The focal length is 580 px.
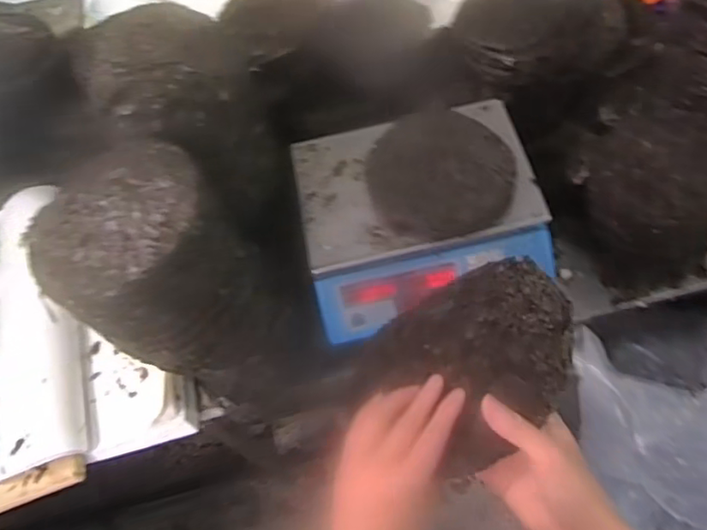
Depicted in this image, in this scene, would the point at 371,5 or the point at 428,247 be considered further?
the point at 371,5

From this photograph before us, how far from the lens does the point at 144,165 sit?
0.680 metres

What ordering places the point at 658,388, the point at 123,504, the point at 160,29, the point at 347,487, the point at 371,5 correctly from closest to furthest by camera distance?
the point at 347,487
the point at 160,29
the point at 658,388
the point at 371,5
the point at 123,504

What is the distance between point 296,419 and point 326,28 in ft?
3.056

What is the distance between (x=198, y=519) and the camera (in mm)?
1549

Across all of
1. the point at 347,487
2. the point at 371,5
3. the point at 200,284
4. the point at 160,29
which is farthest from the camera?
the point at 371,5

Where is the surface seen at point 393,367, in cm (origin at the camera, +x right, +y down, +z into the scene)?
(3.6, 8.9, 50.9)

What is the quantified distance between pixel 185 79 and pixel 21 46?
481 millimetres

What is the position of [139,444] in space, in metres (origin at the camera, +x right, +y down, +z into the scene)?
(-0.304, 0.257, 0.874)

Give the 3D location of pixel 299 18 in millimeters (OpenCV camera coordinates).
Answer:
(-88, -410, 962)

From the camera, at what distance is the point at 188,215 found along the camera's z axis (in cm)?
63.7

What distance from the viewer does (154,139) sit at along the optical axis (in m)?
0.688

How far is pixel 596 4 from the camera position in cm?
104.2

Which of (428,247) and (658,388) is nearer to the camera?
(428,247)

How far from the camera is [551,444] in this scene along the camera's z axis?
1.316 feet

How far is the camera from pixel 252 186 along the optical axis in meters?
0.842

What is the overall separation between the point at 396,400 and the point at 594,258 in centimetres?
58.9

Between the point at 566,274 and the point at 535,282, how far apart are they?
0.510 meters

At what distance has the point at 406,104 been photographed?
1.001 m

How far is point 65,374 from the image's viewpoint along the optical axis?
920mm

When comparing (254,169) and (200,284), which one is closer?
(200,284)

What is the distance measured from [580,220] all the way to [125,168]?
66.9 centimetres

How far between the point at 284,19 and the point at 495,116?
39.7 centimetres
